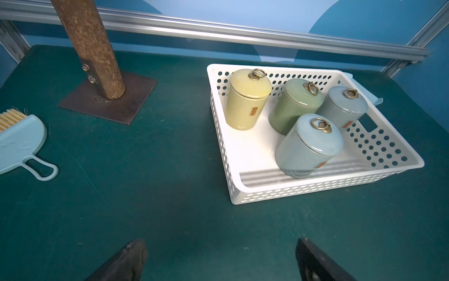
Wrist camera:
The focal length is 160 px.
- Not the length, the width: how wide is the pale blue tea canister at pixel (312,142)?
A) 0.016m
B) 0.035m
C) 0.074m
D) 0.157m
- C
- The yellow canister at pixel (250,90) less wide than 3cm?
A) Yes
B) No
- B
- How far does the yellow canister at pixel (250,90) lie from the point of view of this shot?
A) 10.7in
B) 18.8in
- A
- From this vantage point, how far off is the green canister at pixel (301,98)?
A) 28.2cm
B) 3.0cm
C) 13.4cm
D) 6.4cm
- A
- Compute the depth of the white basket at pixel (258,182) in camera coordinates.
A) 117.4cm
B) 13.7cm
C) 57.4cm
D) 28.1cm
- D
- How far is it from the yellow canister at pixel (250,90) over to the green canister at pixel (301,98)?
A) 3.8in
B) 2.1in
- A
